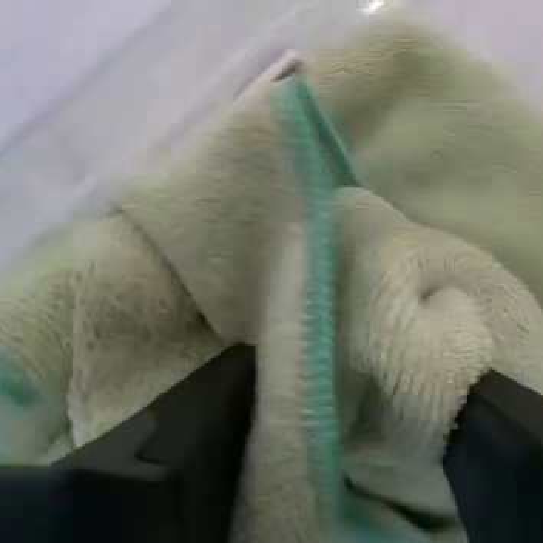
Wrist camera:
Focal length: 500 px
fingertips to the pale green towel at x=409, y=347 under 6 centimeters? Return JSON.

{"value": true}

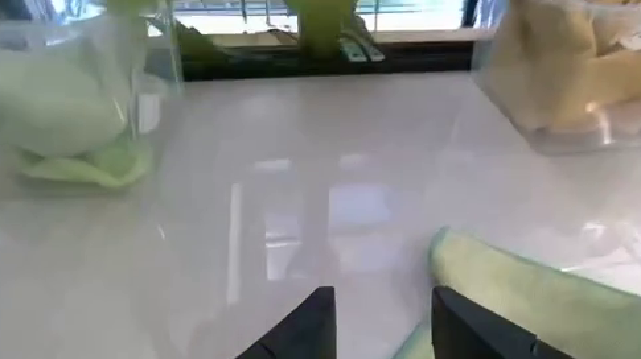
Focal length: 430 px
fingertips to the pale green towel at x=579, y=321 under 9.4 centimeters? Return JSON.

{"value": false}

